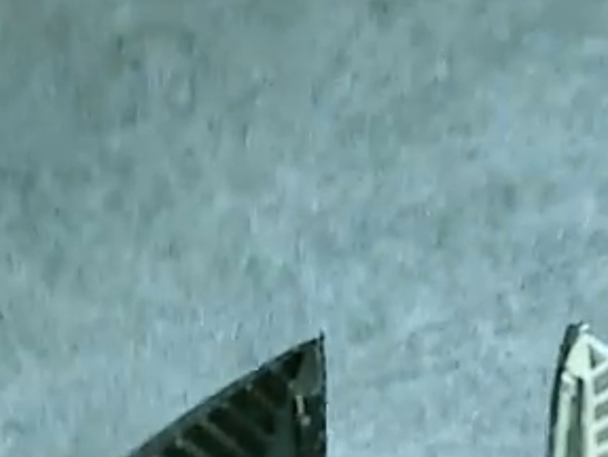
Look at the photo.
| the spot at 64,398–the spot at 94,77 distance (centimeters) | 8.7 |
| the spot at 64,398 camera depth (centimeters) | 26.5 |
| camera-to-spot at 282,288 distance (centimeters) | 24.9 |
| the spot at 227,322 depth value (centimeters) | 25.3 |
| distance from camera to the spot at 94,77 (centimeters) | 25.3 |
